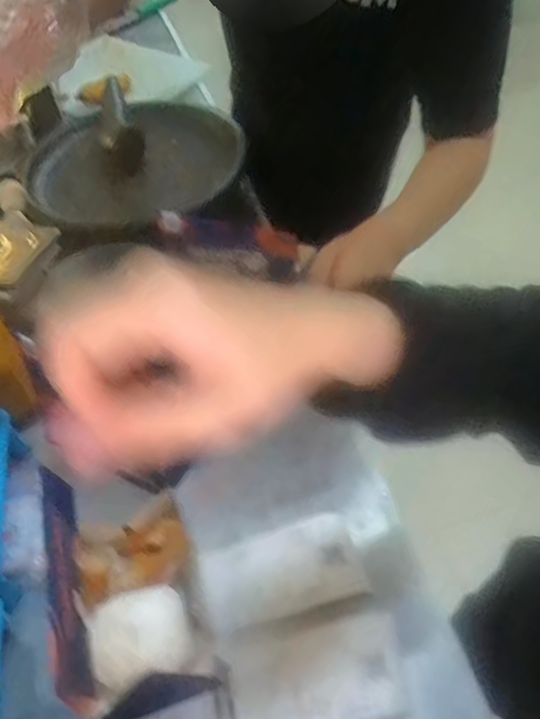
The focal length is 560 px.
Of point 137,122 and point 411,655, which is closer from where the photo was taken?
point 411,655

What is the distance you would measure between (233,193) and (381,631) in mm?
628

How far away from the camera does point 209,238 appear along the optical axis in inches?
25.54

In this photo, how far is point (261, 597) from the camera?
0.52 meters

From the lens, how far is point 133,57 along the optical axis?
1.23 m

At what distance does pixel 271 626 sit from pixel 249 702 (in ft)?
0.20

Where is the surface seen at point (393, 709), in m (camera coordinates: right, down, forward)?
(0.101, 0.288, 0.457)

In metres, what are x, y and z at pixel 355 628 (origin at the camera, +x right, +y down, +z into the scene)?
(0.076, 0.238, 0.491)

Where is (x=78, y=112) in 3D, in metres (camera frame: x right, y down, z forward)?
(-0.389, -0.503, 1.129)

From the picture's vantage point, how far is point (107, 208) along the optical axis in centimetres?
87.0

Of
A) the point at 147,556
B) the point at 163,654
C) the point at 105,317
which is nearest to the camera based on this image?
the point at 105,317

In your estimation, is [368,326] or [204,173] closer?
[368,326]

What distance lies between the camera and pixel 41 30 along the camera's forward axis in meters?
0.48

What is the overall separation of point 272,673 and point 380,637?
0.10 meters

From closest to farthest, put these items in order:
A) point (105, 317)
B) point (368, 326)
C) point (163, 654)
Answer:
point (105, 317) < point (368, 326) < point (163, 654)

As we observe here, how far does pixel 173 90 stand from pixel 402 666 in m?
1.15

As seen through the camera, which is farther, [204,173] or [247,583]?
[204,173]

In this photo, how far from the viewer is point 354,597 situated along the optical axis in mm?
507

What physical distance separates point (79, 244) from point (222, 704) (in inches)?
22.09

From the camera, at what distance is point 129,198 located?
34.62 inches

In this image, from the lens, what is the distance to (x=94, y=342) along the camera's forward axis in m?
0.20

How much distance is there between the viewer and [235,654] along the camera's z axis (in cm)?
49.0

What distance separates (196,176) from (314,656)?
697mm
